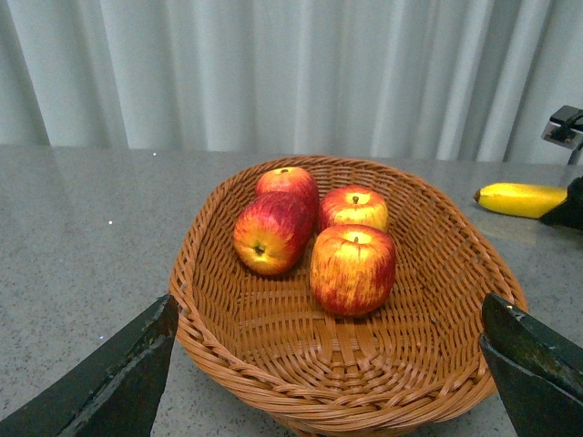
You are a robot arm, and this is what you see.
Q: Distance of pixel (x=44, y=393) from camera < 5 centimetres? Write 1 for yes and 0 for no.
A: 0
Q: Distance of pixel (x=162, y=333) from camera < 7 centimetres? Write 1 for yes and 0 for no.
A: 0
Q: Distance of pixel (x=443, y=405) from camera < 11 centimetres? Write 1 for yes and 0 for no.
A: 0
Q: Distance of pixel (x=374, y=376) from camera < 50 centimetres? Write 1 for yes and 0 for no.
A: 1
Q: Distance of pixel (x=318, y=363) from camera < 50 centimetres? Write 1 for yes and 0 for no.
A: 1
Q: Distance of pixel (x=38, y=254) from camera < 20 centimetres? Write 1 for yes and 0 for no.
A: 0
